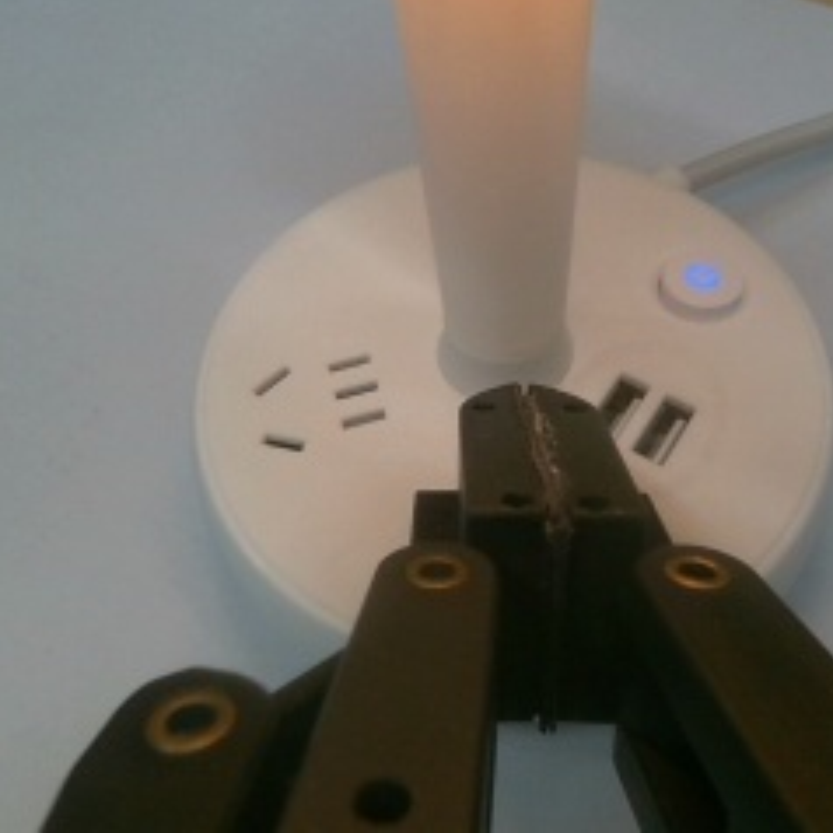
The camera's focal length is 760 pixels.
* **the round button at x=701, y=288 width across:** 0.6 in
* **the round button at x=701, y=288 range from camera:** 5.6 in
